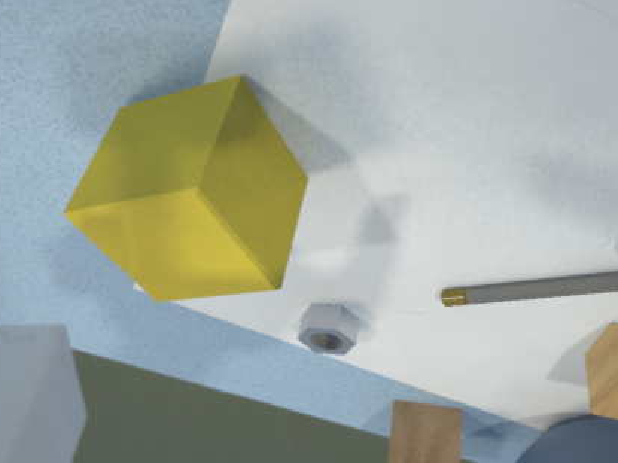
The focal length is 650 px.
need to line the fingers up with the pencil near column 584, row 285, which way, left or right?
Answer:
Right
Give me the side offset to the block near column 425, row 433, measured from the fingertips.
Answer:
Right 6.3 centimeters
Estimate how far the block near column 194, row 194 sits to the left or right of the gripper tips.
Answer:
Left 3.7 centimeters
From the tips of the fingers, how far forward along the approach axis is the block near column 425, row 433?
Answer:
18.3 centimeters
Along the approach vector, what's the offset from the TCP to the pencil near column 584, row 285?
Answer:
13.1 centimeters
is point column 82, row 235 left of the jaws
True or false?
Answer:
True
